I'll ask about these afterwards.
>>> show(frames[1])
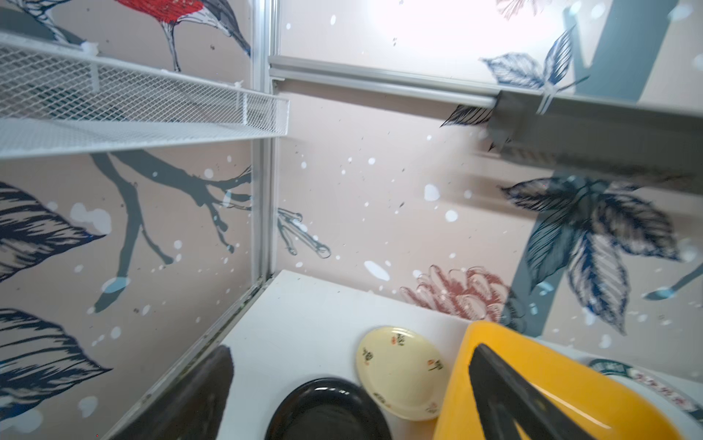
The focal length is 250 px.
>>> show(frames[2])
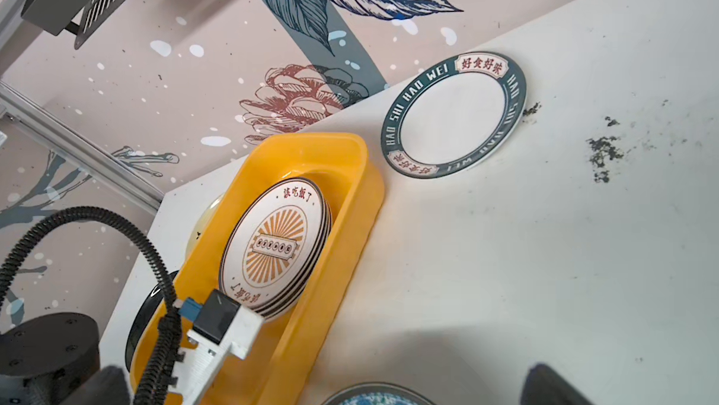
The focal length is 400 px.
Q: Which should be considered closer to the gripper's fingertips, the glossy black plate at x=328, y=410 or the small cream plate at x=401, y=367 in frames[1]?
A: the glossy black plate
